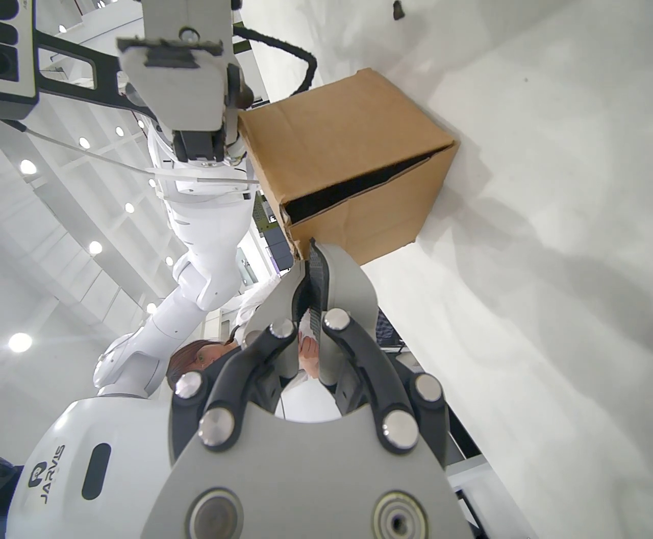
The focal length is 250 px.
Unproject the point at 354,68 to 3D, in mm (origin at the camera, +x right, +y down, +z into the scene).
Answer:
(20, -117, 150)

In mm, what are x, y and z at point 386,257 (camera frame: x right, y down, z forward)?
(62, 3, 240)

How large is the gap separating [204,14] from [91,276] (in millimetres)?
5296

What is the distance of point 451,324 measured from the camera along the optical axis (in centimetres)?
16.4

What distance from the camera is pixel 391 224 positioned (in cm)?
13.1

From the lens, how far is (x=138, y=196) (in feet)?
16.536

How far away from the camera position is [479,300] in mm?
123

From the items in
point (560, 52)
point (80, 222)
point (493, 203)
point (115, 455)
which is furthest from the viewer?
point (80, 222)

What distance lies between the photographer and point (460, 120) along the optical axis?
0.296ft

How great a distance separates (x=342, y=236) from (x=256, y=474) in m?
0.096

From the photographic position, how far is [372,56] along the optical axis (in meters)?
0.126

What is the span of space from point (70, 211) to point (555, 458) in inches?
219.94

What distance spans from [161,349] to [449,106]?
62.1 cm

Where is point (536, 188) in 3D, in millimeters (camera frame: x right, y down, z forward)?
(67, -20, 72)

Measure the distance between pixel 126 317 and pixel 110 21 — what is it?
4.734 m

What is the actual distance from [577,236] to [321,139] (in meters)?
0.098

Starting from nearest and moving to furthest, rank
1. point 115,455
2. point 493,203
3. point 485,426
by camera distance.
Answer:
point 493,203
point 485,426
point 115,455

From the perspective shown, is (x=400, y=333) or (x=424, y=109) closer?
(x=424, y=109)

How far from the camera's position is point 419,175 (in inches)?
4.10

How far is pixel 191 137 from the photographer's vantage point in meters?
0.098

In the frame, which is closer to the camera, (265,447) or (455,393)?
(265,447)

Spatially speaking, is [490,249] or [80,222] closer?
[490,249]

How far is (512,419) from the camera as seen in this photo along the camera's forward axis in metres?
0.131
